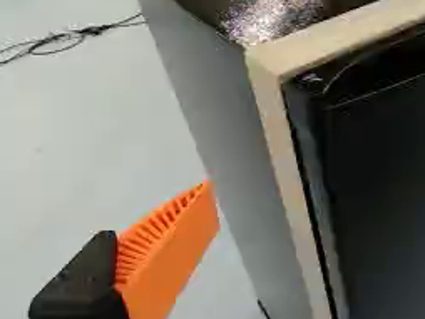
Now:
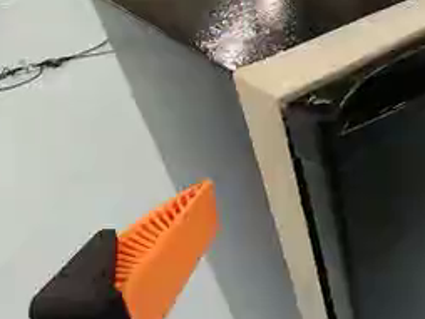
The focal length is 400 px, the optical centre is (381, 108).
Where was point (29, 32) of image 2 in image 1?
[71, 0]
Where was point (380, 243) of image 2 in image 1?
[367, 208]
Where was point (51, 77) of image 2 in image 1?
[91, 44]
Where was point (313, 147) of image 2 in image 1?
[306, 120]
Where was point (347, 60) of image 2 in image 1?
[343, 45]
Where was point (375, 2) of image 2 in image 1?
out of view
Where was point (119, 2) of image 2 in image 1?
out of view
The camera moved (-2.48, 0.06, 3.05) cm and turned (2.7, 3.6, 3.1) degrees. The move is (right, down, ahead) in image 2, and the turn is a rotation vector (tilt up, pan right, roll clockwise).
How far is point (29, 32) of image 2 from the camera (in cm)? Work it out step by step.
Match in image 1: (71, 0)
Lens distortion: too large to triangulate
Estimated depth ≈ 269.1 cm
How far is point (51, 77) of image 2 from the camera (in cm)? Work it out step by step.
Match in image 1: (91, 44)
Lens distortion: too large to triangulate
Estimated depth ≈ 206.1 cm
